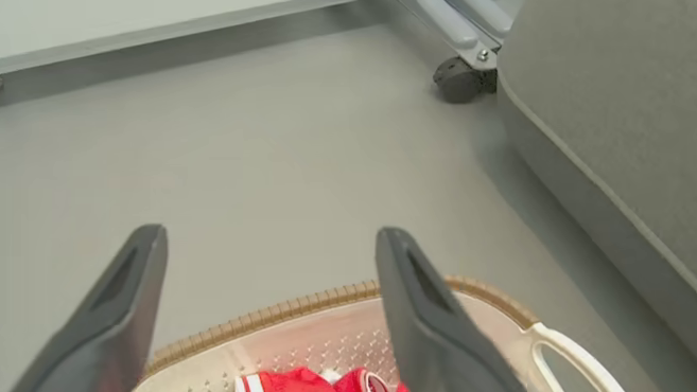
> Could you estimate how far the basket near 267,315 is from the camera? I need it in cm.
approximately 31.6 centimeters
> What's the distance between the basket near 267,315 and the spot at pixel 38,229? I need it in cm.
approximately 32.5 centimeters
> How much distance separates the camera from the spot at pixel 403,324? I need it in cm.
approximately 9.3 centimeters
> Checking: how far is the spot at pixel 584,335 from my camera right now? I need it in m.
approximately 0.525 meters
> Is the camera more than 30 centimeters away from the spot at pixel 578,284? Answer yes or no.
yes
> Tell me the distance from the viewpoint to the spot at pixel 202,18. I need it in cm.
approximately 64.1 centimeters
